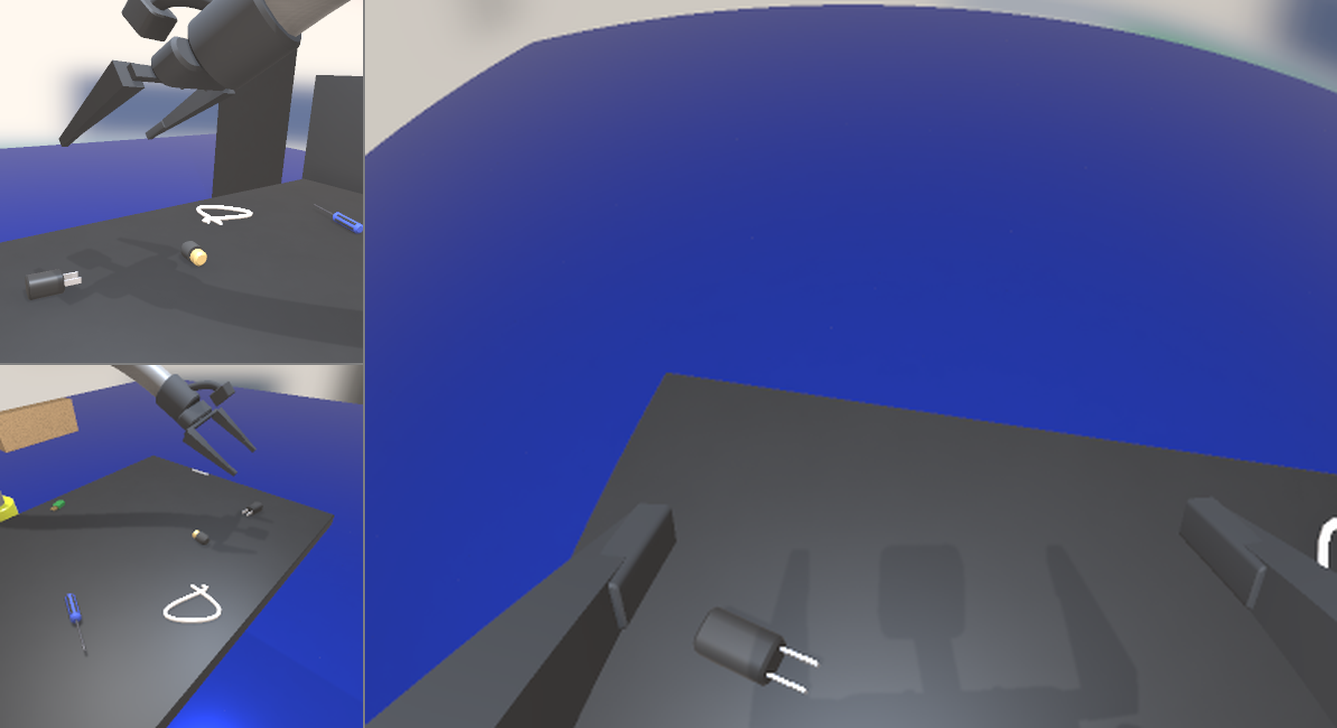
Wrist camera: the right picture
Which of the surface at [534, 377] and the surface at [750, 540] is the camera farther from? the surface at [534, 377]
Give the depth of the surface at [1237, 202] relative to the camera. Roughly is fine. 6 feet
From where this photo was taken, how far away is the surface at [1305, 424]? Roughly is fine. 4 feet
